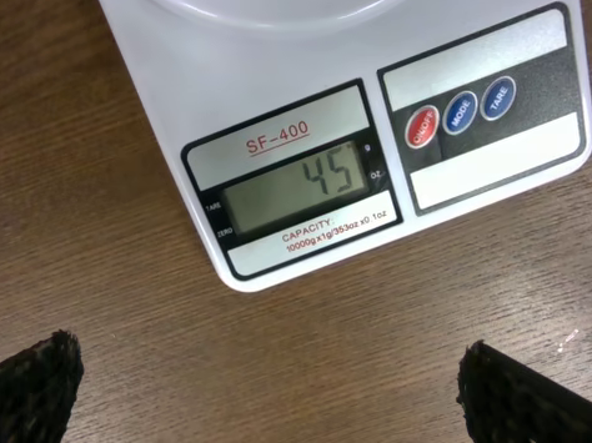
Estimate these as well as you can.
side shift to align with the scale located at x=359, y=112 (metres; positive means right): 0.030
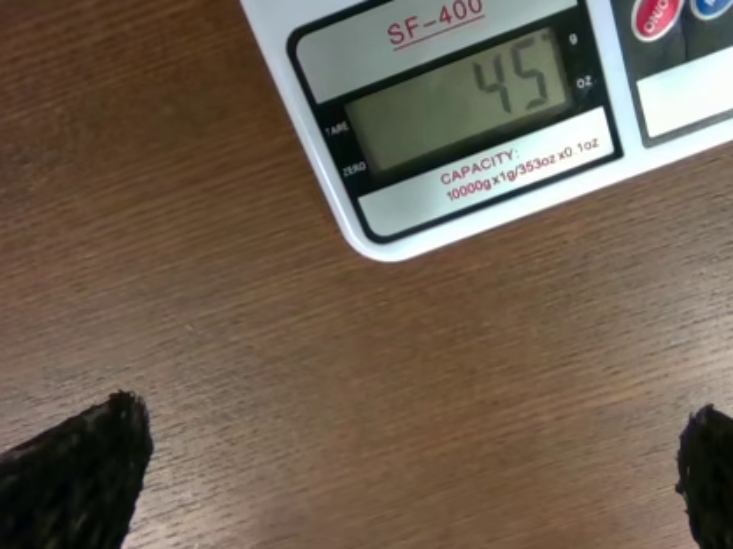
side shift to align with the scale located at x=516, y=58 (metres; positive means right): 0.022
